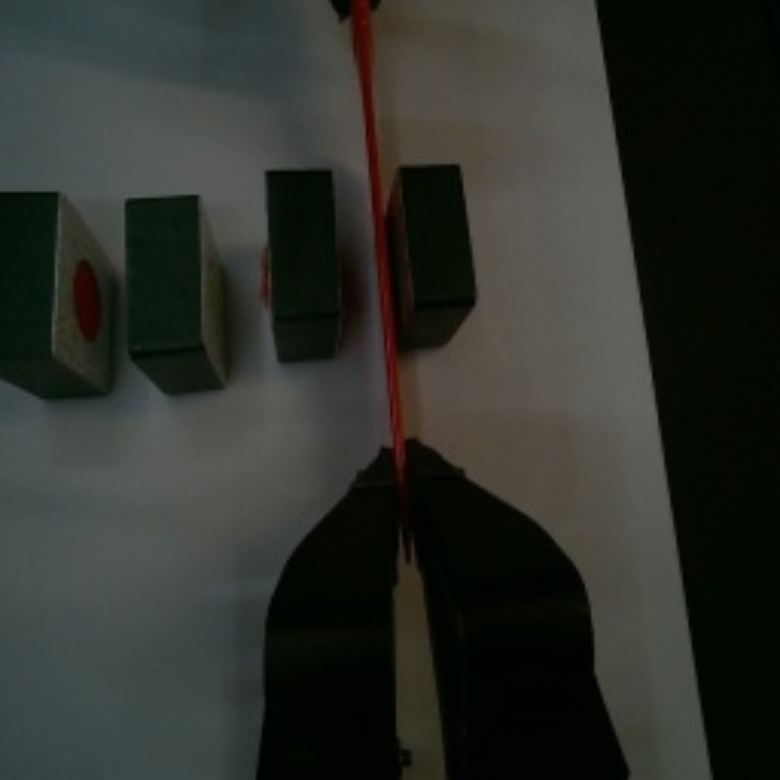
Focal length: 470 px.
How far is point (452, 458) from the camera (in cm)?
16.1
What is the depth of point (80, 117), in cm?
16.4
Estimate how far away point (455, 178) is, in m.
0.137
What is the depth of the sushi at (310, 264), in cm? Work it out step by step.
Actual span ~ 1.9 cm
Edges: (269, 266), (339, 264)
Span in pixels = sqrt((339 - 269)**2 + (266 - 264)**2) = 70 px
Depth = focal length * actual span / span in pixels = 470 * 1.9 / 70 = 12.8 cm
